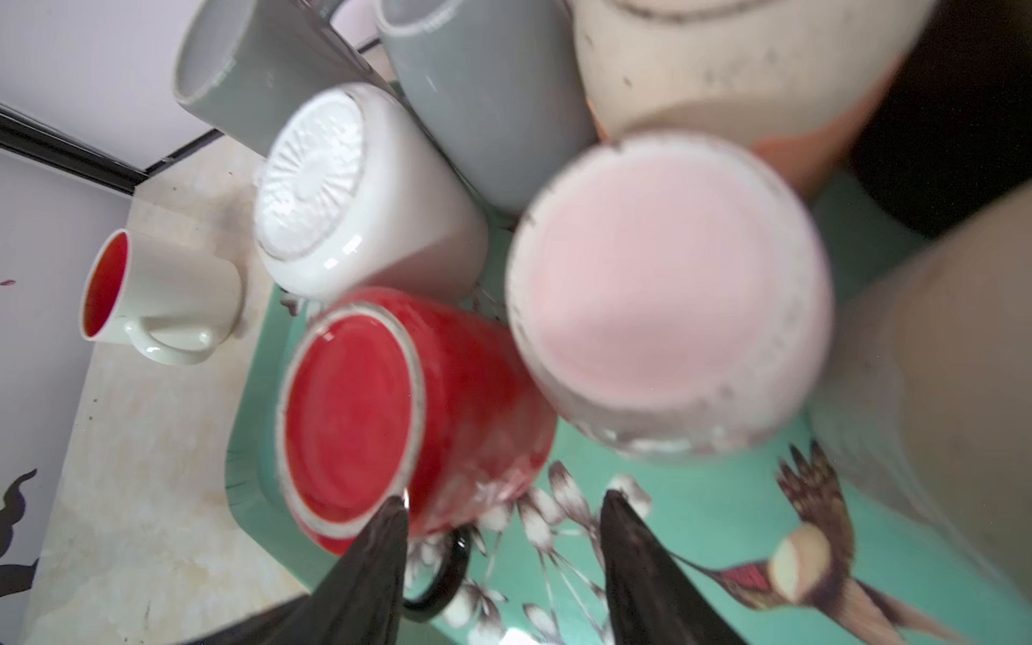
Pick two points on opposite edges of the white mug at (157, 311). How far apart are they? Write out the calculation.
True size ≈ 8.7 cm
Edge pixels: (144, 355), (178, 246)
Apparent size = sqrt((178 - 144)^2 + (355 - 246)^2) = 114 px
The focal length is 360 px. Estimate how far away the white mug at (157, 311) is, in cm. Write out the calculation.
Distance from the camera = focal length * true size / apparent size = 360 * 8.7 / 114 = 27.5 cm
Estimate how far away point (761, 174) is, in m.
0.065
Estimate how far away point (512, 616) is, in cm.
16.7
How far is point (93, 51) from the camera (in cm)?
38.2
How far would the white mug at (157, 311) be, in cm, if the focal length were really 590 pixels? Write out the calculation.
Distance from the camera = focal length * true size / apparent size = 590 * 8.7 / 114 = 45.0 cm
